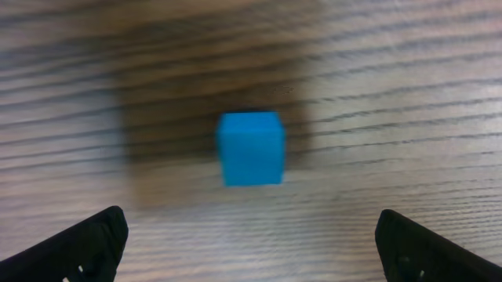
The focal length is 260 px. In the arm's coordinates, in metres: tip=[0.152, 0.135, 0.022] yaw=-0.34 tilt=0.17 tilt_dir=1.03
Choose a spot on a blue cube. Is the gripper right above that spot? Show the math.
Blue cube: pixel (251, 149)
Going straight down, the gripper lands at: (249, 176)
Error right in the picture ~ 0.001 m
Error up in the picture ~ 0.025 m
Picture right, in the arm's axes = (cos(yaw), sin(yaw)) = (cos(-0.34), sin(-0.34)) = (0.943, -0.333)
Picture up, in the arm's axes = (-sin(yaw), cos(yaw)) = (0.333, 0.943)
Move = error right * picture right + error up * picture up = 0.001 * (0.943, -0.333) + 0.025 * (0.333, 0.943) = (0.009, 0.023) m
Goal = tip + move = (0.152, 0.135) + (0.009, 0.023) = (0.161, 0.158) m
Length of the move = sqrt(0.009**2 + 0.023**2) = 0.025 m
Lined up (within 0.02 m)? 0.025 >= 0.02, so no
